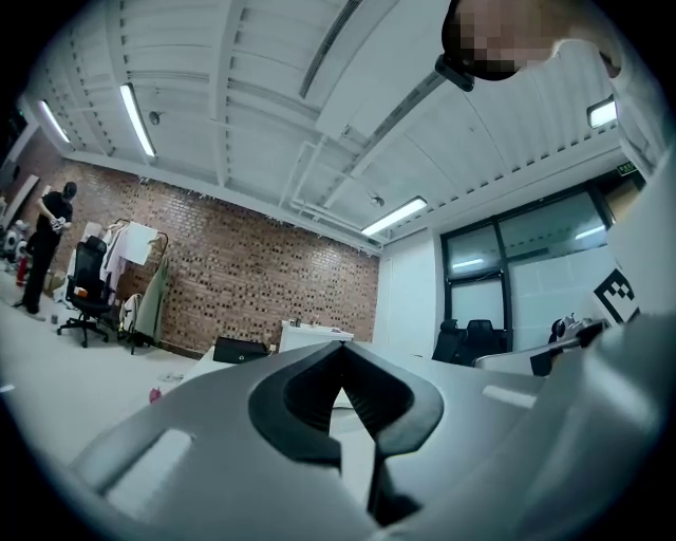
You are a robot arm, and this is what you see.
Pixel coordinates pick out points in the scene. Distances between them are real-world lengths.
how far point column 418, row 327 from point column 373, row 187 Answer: about 7.3 ft
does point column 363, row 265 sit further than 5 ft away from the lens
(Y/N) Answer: Y
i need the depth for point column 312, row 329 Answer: about 7.5 ft
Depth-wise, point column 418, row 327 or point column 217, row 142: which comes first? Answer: point column 217, row 142
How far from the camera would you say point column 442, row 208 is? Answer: about 7.4 ft
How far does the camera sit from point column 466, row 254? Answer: about 7.1 ft
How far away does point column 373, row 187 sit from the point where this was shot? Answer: about 7.1 ft
